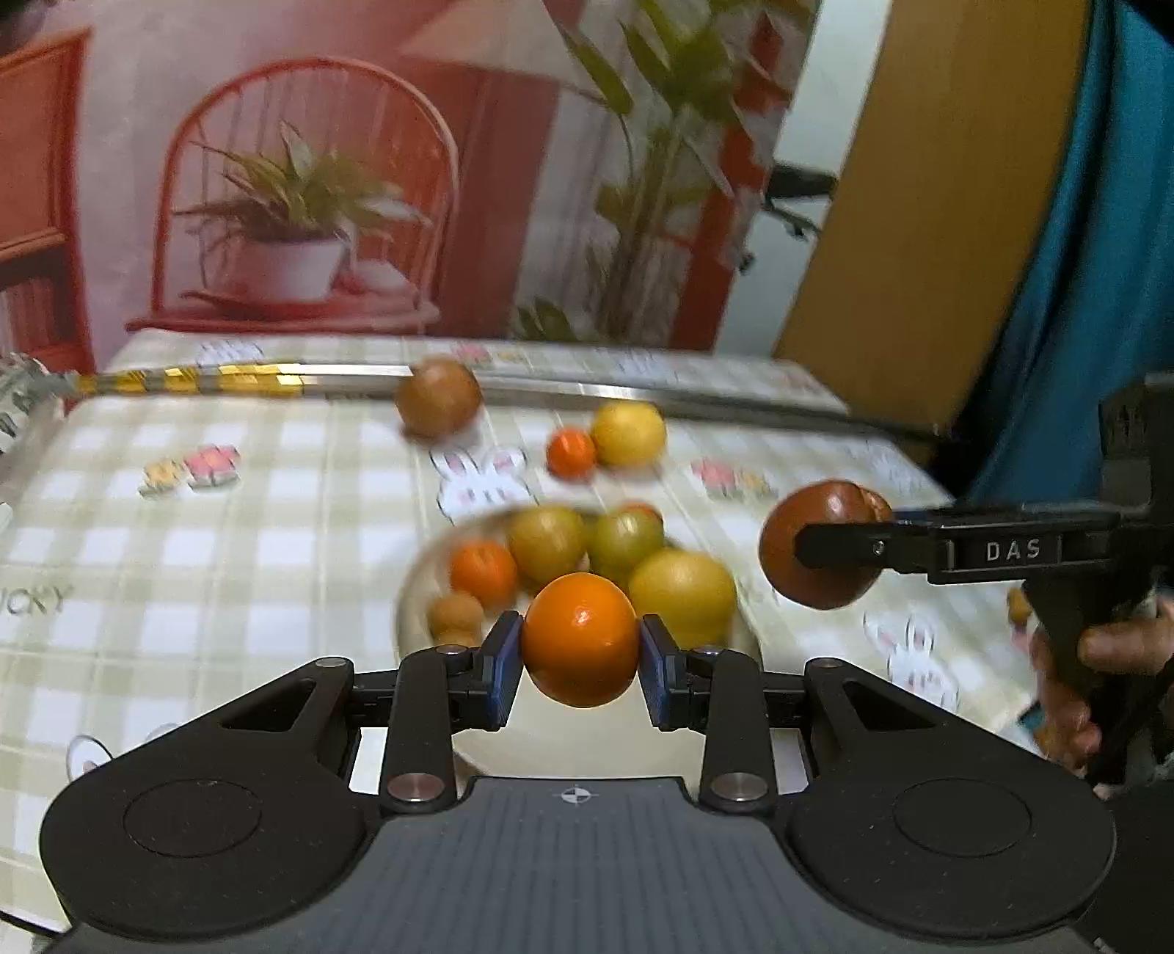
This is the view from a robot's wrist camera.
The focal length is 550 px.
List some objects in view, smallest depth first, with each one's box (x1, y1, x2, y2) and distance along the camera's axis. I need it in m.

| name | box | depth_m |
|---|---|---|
| white plate | [396, 510, 761, 791] | 0.243 |
| yellow fruit | [629, 550, 737, 649] | 0.277 |
| yellow-green fruit | [508, 506, 588, 586] | 0.300 |
| yellow-green fruit | [588, 510, 664, 588] | 0.310 |
| small brown fruit | [1007, 586, 1033, 627] | 0.395 |
| yellow fruit | [591, 401, 667, 467] | 0.419 |
| metal rod | [43, 362, 955, 445] | 0.493 |

